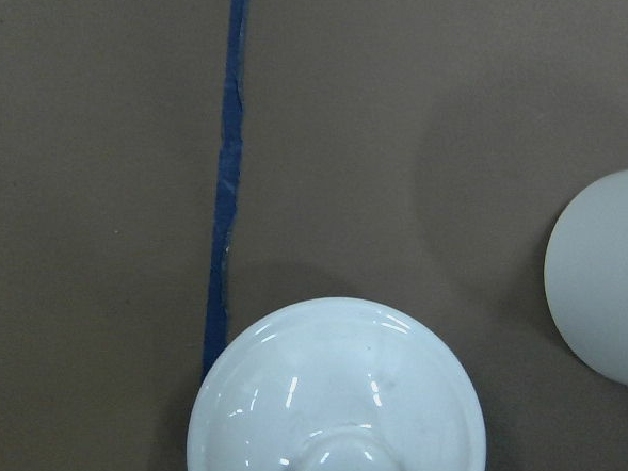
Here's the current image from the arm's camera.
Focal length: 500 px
Between the lid near (337, 400) and the point at (519, 277), the one that comes first in depth is the lid near (337, 400).
Measured from the camera, the point at (490, 118) is 23 cm away.
Seen from the camera, the point at (532, 214) lies at a depth of 23 cm.
In camera coordinates, the point at (129, 173) has a depth of 21 cm.
The 3D distance between the lid near (337, 400) and the point at (490, 118) comes to 14 cm.
In camera coordinates, the point at (363, 183) has a depth of 22 cm.
The z-distance from the camera to the point at (322, 168) is 22 cm.
